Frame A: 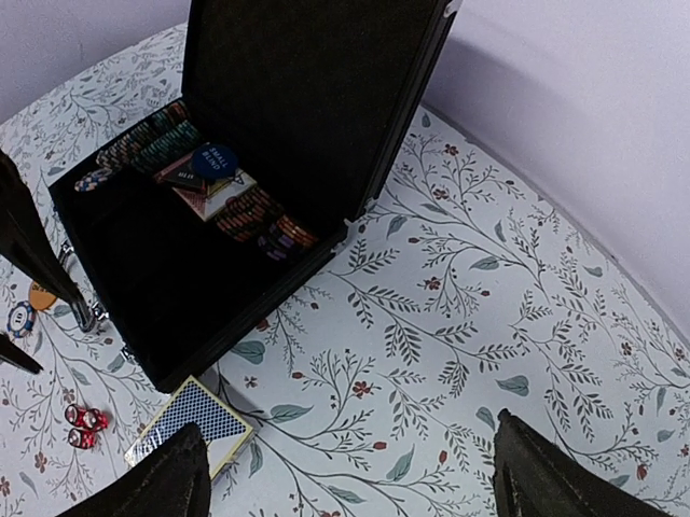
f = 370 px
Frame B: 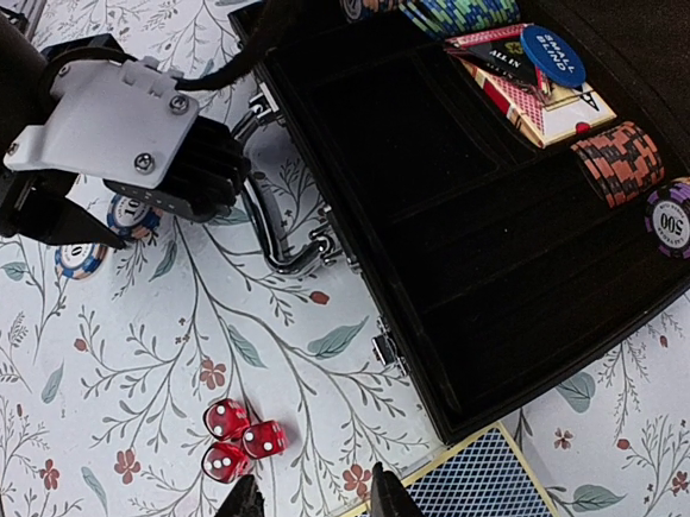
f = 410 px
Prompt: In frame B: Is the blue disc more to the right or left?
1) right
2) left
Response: 1)

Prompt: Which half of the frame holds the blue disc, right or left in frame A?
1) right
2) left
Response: 2)

